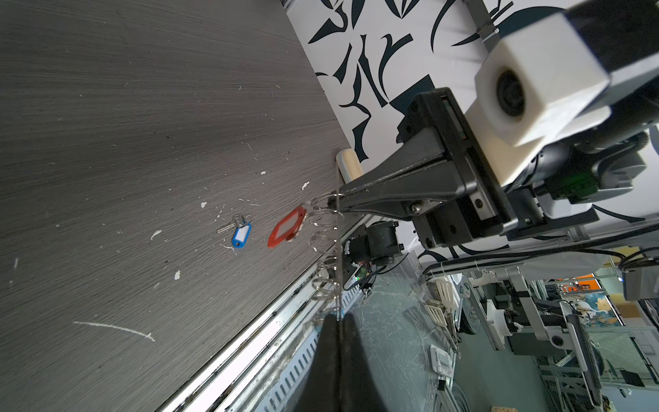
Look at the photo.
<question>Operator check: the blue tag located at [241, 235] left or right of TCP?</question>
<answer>Looks like left.</answer>
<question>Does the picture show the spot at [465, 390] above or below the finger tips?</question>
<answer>The spot at [465, 390] appears below the finger tips in the picture.</answer>
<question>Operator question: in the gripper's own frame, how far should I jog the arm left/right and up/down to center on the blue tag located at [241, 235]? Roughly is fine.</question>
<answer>The sideways and vertical offset from the gripper's axis to the blue tag located at [241, 235] is 164 mm left and 147 mm down.</answer>
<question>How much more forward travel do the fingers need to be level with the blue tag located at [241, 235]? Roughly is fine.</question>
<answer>The blue tag located at [241, 235] is 270 mm ahead.</answer>
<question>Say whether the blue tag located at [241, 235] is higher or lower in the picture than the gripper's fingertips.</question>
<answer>In the picture, the blue tag located at [241, 235] appears higher than the gripper's fingertips.</answer>
